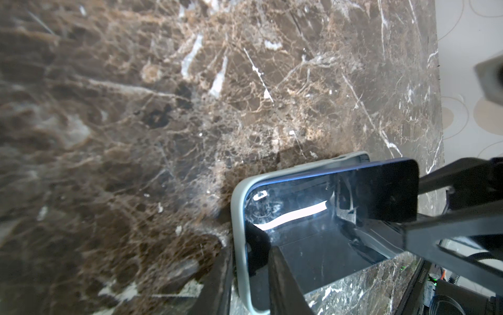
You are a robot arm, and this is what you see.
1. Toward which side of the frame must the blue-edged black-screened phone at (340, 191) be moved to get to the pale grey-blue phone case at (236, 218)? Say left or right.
Left.
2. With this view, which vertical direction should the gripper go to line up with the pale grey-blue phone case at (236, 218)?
Up.
